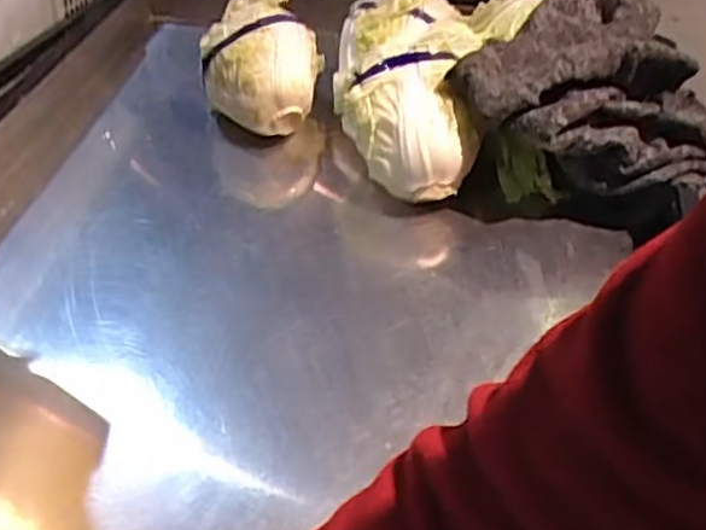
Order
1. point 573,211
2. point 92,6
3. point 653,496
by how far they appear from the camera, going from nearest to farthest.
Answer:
1. point 653,496
2. point 573,211
3. point 92,6

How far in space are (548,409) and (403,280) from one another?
521 millimetres

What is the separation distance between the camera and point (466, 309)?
743 mm

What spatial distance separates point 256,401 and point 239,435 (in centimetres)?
4.2

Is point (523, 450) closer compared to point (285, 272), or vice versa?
point (523, 450)

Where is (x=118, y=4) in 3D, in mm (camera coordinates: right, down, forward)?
(-388, -430, 1216)

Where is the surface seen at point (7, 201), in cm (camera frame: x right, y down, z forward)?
(-42.6, -7.9, 88.4)

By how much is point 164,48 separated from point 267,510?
881 mm

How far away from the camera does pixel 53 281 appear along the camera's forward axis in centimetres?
75.3

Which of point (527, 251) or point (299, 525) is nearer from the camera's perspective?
point (299, 525)

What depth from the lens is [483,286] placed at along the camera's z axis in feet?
2.533

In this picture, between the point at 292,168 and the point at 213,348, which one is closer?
the point at 213,348

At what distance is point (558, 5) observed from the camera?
0.903m

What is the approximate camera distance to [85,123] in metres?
1.084

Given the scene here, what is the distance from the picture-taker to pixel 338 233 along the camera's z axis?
0.851 meters

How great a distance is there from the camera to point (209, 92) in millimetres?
968

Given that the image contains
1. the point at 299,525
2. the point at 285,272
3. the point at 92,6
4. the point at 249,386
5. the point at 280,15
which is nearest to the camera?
the point at 299,525

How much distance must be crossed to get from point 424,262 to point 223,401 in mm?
335

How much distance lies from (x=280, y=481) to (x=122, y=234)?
372 millimetres

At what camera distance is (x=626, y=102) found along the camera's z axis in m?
0.809

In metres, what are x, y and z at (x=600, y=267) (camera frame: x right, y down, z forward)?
(0.253, 0.004, 0.788)

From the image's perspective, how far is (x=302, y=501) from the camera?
57.6 cm

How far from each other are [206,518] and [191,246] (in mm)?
327
